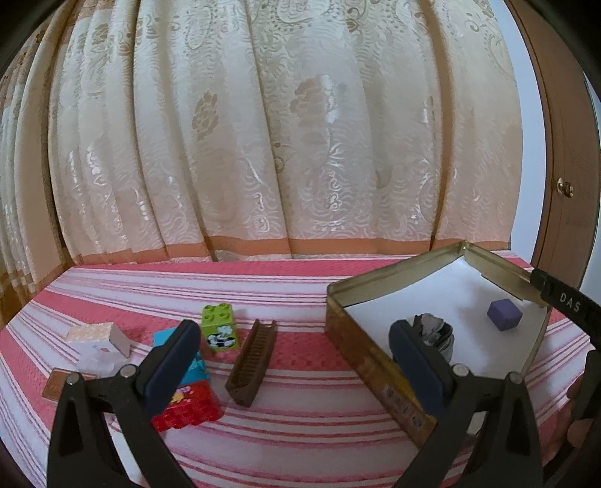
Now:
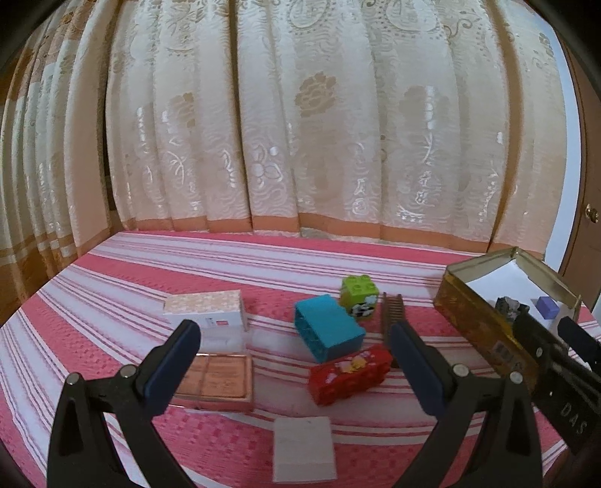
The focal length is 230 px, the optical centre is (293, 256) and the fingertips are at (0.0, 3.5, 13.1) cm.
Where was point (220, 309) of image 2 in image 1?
[97, 339]
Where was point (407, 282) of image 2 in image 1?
[302, 303]
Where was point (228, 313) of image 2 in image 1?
[103, 342]
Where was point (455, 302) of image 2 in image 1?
[338, 329]
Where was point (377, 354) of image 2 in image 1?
[196, 390]
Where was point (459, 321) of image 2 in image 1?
[346, 352]
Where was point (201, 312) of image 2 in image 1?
[87, 340]
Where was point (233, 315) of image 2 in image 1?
[106, 343]
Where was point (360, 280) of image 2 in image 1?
[216, 309]
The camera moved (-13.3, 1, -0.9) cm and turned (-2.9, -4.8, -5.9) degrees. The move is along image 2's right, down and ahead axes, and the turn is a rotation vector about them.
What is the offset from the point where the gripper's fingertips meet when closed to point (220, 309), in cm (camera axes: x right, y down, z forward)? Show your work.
Match in image 1: (97, 339)
Lens distortion: too large to triangulate
Depth by eye ≈ 19.2 cm
Right of the camera ≈ -6.4 cm
Down from the camera ≈ 4.7 cm
From the fingertips = (right, down, depth) - fingertips = (-6.4, 4.7, 19.2) - (0.0, 3.5, 13.1) = (-6.4, 1.2, 6.1) cm
Between the fingers? no
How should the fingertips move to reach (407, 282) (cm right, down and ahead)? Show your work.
Match in image 1: (302, 303)
Lens distortion: too large to triangulate
Depth by eye ≈ 29.7 cm
Right of the camera ≈ 16.2 cm
Down from the camera ≈ 3.7 cm
From the fingertips = (right, down, depth) - fingertips = (16.2, 3.7, 29.7) - (0.0, 3.5, 13.1) = (16.2, 0.2, 16.6) cm
Between the fingers? no
